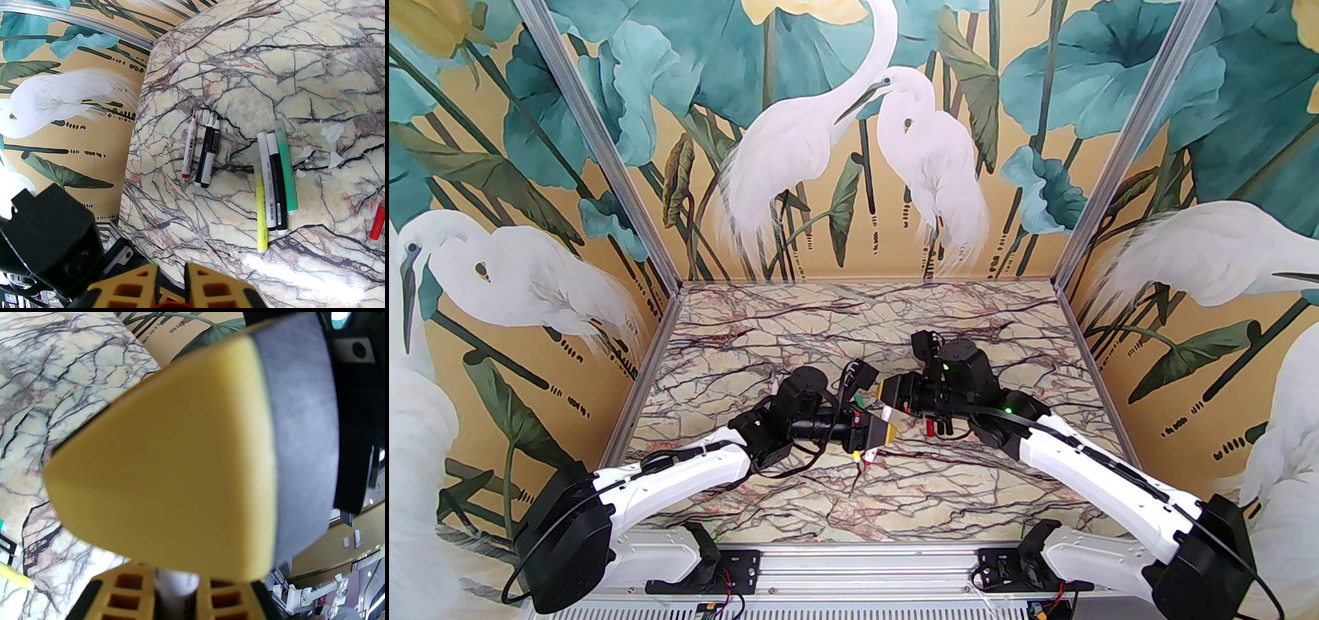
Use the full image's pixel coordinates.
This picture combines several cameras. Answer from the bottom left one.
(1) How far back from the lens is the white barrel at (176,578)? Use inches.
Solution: About 2.0in.
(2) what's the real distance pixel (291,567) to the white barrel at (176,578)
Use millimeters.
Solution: About 3228mm.
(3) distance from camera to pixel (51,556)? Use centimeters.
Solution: About 18.3cm.
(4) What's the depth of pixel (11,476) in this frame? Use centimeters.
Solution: About 18.0cm.
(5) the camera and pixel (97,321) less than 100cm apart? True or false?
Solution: True.
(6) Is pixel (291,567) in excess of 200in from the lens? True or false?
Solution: False.
